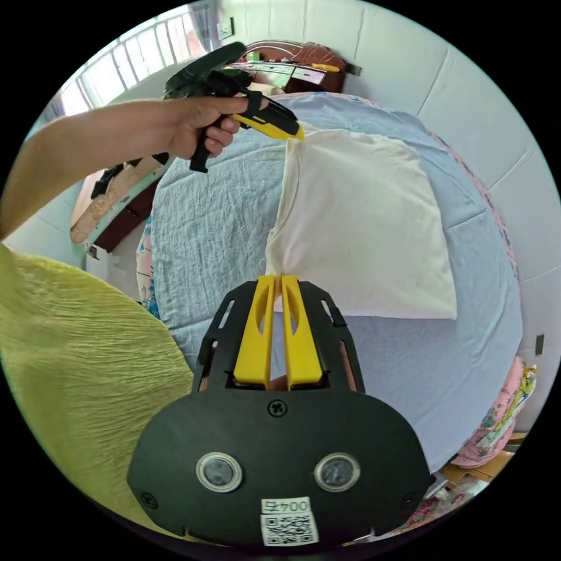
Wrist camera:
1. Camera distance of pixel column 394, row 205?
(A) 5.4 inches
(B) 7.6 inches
(B)
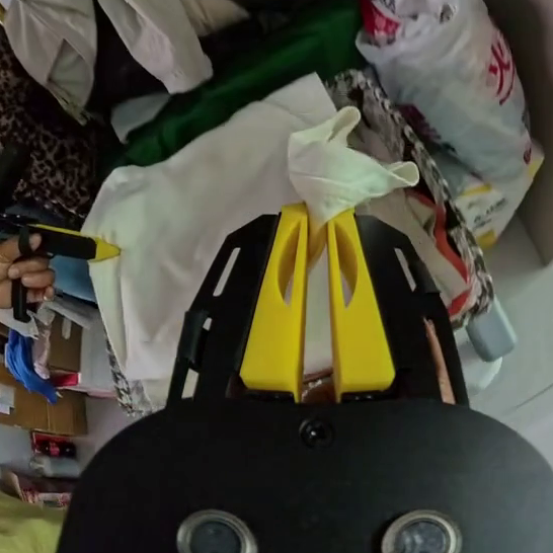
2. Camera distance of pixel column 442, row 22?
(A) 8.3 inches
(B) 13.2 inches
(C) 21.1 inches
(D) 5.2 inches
(A)
